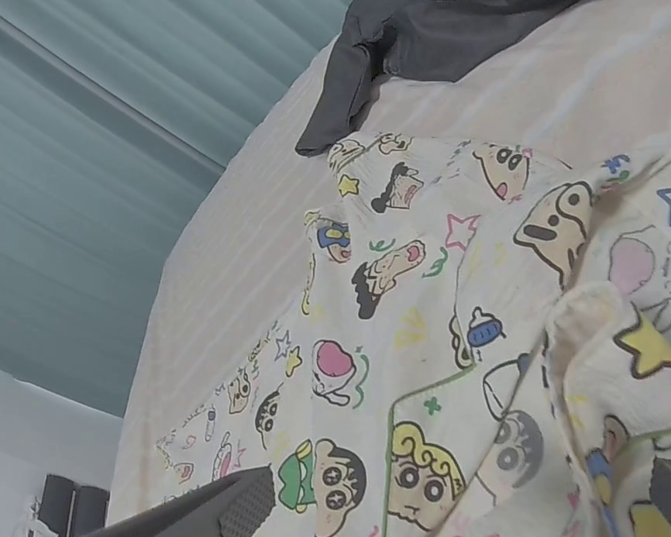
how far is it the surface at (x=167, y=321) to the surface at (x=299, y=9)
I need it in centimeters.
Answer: approx 110.9 centimeters
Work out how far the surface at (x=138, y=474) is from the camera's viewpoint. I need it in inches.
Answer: About 24.6 inches.
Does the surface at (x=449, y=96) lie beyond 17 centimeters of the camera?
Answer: Yes.
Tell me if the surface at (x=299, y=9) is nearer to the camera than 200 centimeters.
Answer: Yes.
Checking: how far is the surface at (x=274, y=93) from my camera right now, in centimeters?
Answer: The camera is 146.3 centimeters from the surface at (x=274, y=93).
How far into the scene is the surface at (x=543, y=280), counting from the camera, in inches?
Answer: Approximately 6.0 inches.
